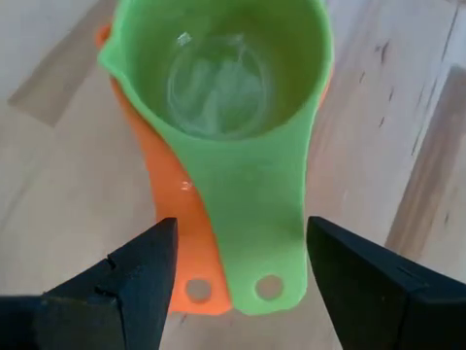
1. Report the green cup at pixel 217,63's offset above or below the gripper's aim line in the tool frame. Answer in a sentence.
For the arm to point straight at the green cup at pixel 217,63, its up/down shift in gripper coordinates is 0.053 m up.
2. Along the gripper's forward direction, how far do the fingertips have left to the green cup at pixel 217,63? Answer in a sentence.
Only counting the approach direction, the green cup at pixel 217,63 is forward of the fingertip plane by 0.073 m.
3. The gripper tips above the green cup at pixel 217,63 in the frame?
No.
